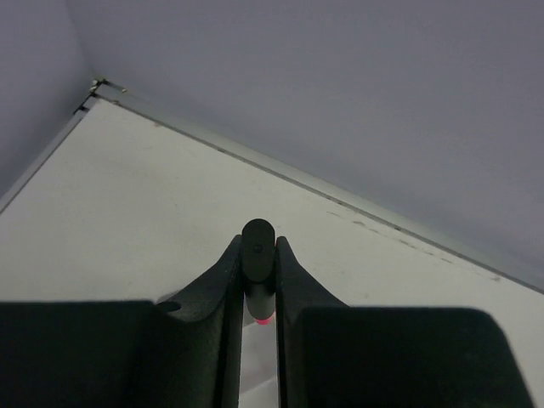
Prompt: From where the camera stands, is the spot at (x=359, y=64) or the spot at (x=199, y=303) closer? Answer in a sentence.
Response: The spot at (x=199, y=303) is nearer.

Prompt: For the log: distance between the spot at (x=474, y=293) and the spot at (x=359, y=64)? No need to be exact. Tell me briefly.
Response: About 376 millimeters apart.

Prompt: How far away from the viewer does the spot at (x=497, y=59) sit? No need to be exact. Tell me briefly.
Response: Around 286 millimeters.

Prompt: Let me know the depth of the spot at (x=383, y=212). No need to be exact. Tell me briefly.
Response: 519 millimeters or so.

